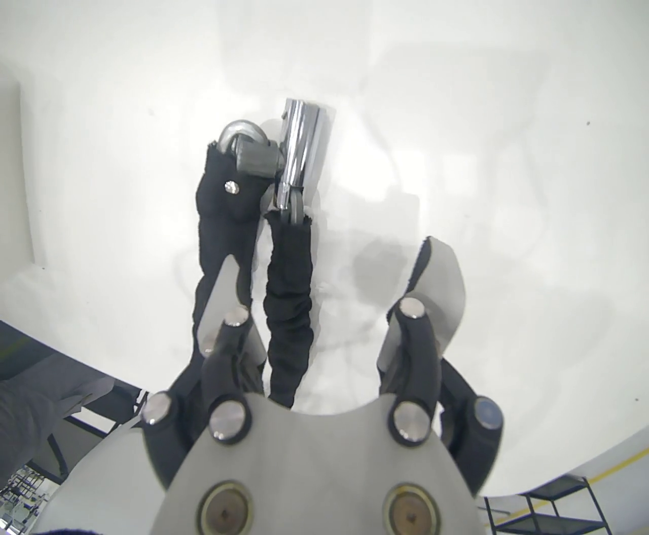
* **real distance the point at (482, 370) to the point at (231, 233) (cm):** 19
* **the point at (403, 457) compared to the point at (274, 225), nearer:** point at (403, 457)
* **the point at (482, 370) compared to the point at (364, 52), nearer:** point at (364, 52)
